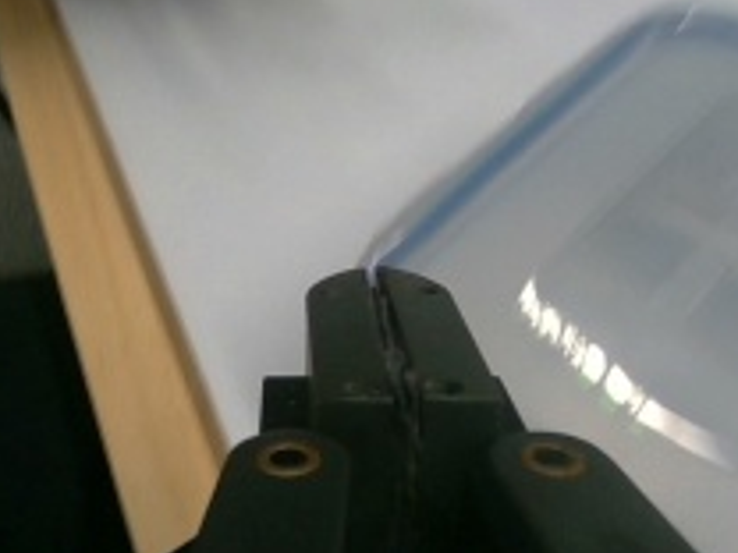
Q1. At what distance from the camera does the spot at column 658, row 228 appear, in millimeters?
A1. I'd say 244mm.

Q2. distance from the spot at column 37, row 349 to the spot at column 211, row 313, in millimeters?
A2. The distance is about 145mm.

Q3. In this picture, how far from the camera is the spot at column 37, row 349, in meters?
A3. Close to 0.33m.

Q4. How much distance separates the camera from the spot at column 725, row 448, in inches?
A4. Depth: 8in.

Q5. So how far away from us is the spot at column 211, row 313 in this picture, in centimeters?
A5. Its depth is about 23cm.

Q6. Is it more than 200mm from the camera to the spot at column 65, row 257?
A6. Yes

